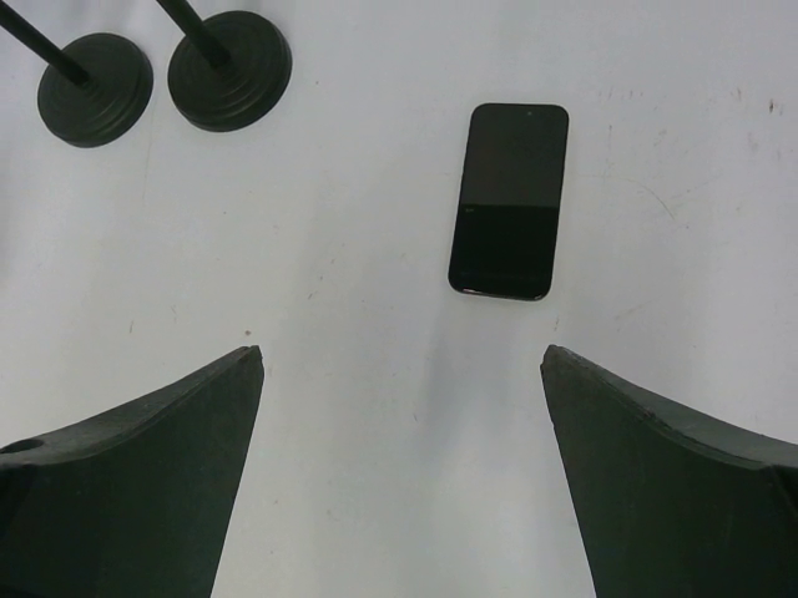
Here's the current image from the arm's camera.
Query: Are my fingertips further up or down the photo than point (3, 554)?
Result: The fingertips are further up in the photo.
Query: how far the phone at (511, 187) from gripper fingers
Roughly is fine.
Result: About 24 cm.
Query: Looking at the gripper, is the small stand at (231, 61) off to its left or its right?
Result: Left for the small stand at (231, 61).
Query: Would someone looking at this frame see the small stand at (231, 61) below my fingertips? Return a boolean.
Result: False.
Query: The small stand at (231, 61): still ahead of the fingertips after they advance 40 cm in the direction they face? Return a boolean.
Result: false
